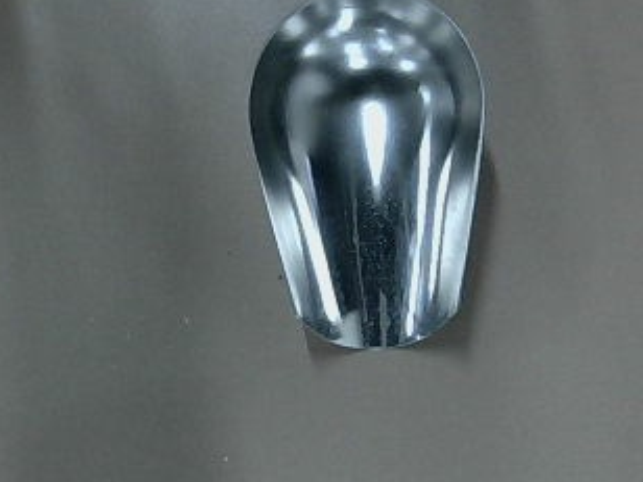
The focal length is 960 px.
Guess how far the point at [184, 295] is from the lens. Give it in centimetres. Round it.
The range from the camera to the point at [184, 295] is 43 cm.
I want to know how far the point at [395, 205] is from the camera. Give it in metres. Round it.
The point at [395, 205] has a depth from the camera of 0.40 m.
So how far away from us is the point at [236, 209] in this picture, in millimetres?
From where the picture was taken, the point at [236, 209] is about 436 mm away.
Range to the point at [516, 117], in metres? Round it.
Looking through the camera, the point at [516, 117] is about 0.44 m away.
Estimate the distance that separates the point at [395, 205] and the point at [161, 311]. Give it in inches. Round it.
The actual distance between the point at [395, 205] and the point at [161, 311] is close to 5 in.
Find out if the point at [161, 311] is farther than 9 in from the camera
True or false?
True
